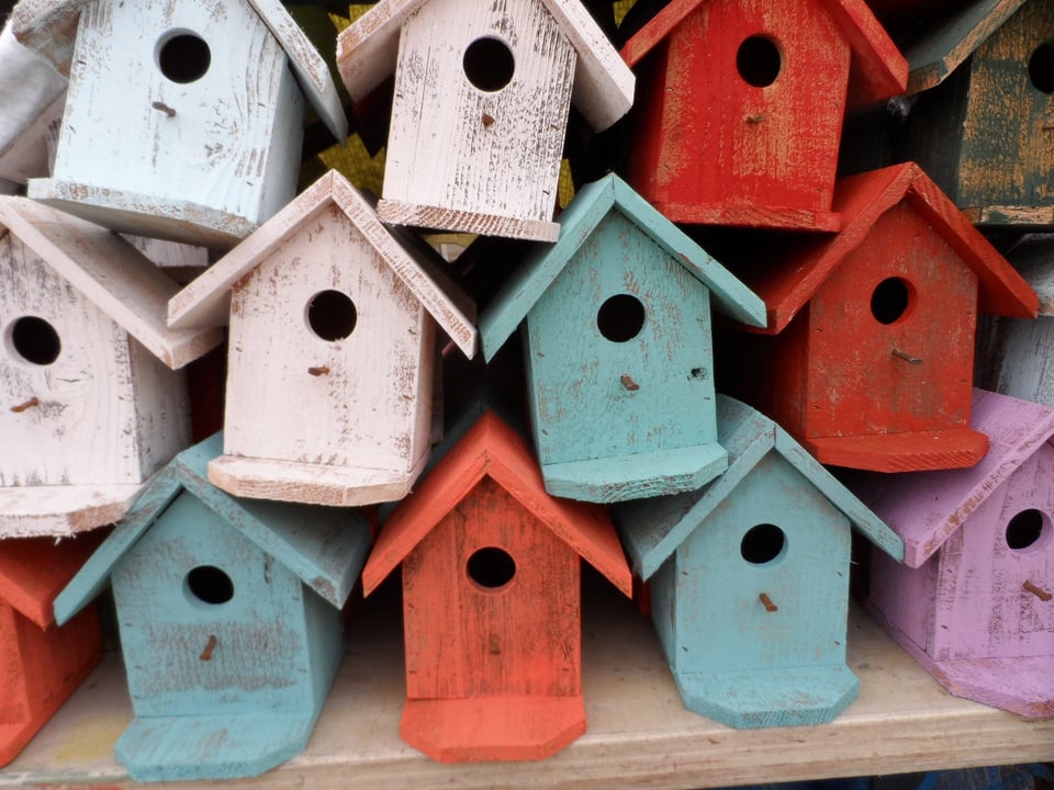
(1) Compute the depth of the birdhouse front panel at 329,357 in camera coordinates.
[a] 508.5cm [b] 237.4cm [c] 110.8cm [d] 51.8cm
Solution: d
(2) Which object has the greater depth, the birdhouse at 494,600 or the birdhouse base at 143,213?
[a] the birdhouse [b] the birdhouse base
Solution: a
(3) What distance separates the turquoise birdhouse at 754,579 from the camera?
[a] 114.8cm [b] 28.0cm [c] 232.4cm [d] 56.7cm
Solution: d
